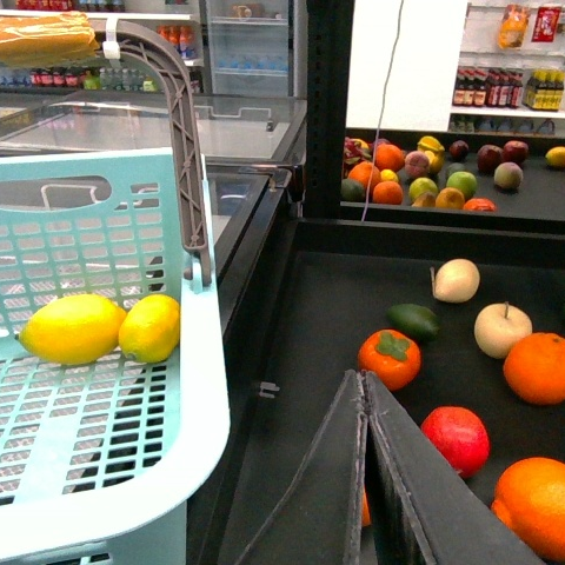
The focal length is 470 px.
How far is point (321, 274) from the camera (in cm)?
91.3
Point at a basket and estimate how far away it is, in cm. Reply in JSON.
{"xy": [72, 464], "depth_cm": 35.8}
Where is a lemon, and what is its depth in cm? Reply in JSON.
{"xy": [72, 330], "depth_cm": 41.8}
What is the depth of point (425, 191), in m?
1.186
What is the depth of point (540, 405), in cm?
63.5
